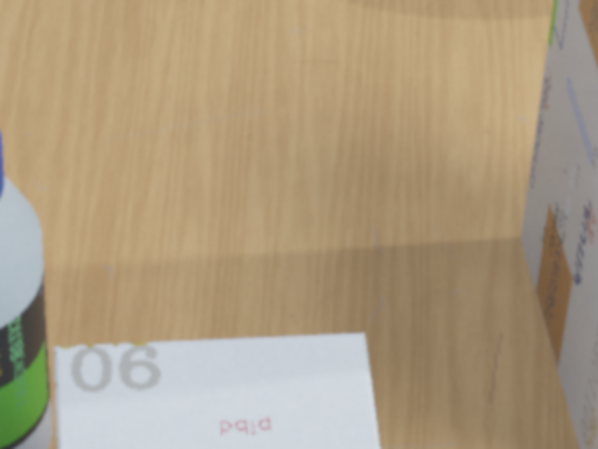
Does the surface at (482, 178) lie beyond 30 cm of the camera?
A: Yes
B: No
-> A
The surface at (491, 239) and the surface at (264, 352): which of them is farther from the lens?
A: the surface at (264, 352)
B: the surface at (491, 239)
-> B
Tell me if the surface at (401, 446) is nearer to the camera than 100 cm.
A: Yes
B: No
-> A
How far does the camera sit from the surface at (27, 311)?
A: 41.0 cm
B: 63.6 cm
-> B
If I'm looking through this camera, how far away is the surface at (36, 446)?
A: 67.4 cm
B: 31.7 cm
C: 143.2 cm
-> A
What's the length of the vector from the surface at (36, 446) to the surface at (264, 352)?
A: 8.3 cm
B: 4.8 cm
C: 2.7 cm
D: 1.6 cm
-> A
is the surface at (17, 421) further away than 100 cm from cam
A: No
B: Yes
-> A
